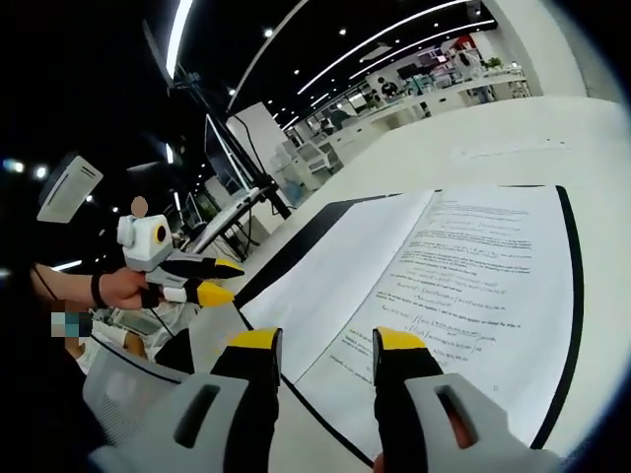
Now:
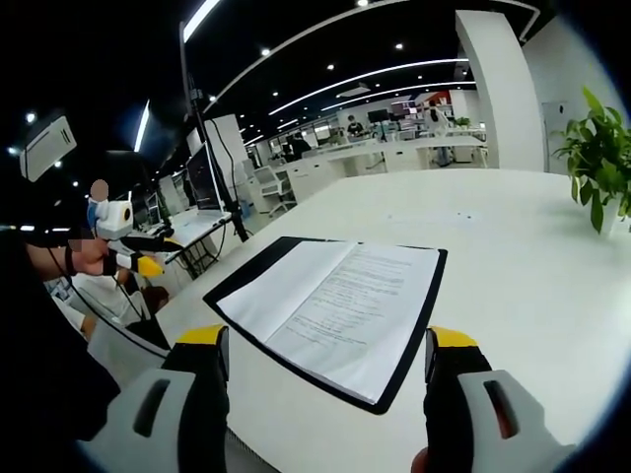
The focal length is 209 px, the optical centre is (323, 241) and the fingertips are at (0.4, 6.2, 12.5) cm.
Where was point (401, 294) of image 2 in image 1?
[535, 267]
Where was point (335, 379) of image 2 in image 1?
out of view
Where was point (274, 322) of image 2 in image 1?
[326, 331]
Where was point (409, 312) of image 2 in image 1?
[558, 293]
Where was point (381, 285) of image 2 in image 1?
[495, 255]
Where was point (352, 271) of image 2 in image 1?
[439, 236]
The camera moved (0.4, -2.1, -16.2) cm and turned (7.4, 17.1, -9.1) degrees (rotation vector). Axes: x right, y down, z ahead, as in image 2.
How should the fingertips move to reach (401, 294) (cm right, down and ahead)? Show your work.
In image 1: (535, 267)
Lens distortion: too large to triangulate
Estimated depth ≈ 29.9 cm
Right of the camera ≈ 12.0 cm
Down from the camera ≈ 8.2 cm
From the fingertips = (right, down, depth) - fingertips = (12.0, 8.2, 29.9) - (0.4, 6.2, 12.5) = (11.6, 2.0, 17.4) cm
Is that point where the fingertips would close? no
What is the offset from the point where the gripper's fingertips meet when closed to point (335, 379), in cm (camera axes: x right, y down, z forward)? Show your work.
In image 1: out of view, so can't triangulate
Estimated depth ≈ 19.9 cm
Right of the camera ≈ 1.4 cm
Down from the camera ≈ 15.8 cm
From the fingertips = (right, down, depth) - fingertips = (1.4, 15.8, 19.9) - (0.4, 6.2, 12.5) = (1.0, 9.6, 7.4) cm
Is that point where the fingertips would close? no
